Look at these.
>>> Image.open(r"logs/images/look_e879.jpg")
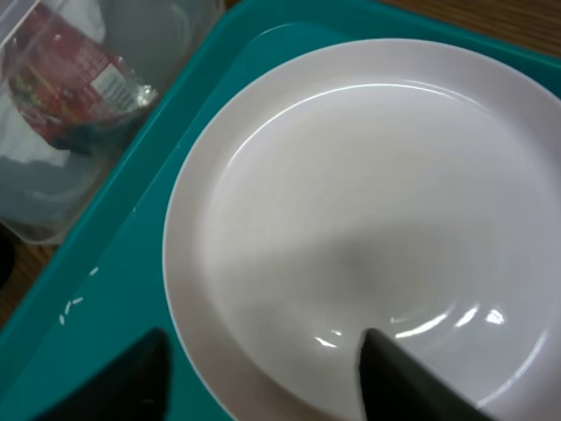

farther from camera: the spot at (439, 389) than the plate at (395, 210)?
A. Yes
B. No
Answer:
B. No
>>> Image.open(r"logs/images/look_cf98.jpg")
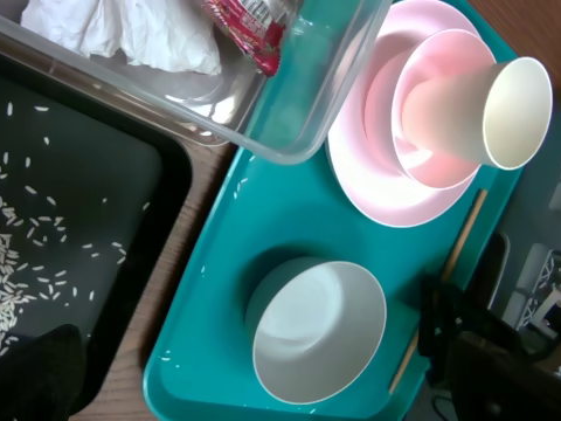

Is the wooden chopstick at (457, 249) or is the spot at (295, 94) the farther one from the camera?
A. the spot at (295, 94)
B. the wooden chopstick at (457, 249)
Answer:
B. the wooden chopstick at (457, 249)
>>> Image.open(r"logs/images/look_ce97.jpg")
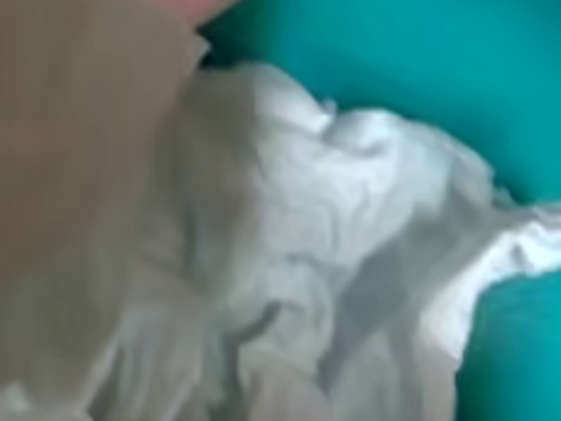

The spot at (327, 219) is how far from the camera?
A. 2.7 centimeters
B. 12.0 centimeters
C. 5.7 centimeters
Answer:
B. 12.0 centimeters
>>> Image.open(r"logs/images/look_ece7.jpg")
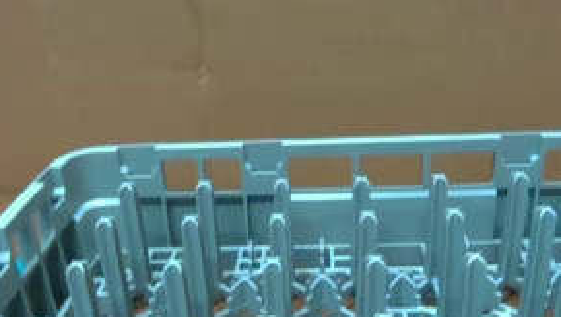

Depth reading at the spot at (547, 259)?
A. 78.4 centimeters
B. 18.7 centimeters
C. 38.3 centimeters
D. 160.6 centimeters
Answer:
C. 38.3 centimeters
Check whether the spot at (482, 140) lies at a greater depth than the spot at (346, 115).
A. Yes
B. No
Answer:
B. No
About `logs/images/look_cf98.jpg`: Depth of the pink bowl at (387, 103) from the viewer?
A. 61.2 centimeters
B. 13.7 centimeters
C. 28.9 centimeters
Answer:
C. 28.9 centimeters
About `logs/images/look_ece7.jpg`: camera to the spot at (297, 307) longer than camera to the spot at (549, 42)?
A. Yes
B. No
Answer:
B. No
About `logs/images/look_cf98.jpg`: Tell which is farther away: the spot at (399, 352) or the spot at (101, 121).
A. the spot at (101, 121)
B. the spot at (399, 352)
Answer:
B. the spot at (399, 352)
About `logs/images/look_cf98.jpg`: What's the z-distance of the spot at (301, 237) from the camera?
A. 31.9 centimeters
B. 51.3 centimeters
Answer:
A. 31.9 centimeters
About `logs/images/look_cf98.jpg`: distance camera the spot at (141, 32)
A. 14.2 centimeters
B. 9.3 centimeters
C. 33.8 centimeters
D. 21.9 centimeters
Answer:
D. 21.9 centimeters
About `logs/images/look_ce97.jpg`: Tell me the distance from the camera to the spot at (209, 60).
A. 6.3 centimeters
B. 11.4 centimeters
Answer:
B. 11.4 centimeters
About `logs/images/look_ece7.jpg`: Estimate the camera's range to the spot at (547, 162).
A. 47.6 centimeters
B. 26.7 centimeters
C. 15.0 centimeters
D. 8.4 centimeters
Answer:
A. 47.6 centimeters
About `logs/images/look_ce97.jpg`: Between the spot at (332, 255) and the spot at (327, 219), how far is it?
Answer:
0.6 centimeters
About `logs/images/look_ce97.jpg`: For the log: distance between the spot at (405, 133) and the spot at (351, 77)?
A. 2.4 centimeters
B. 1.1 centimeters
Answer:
B. 1.1 centimeters
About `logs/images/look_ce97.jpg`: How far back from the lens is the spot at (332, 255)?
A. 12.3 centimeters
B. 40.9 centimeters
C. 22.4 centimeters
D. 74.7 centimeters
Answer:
A. 12.3 centimeters
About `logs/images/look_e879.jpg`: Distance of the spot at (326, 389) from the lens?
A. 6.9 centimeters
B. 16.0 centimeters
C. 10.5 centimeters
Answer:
B. 16.0 centimeters
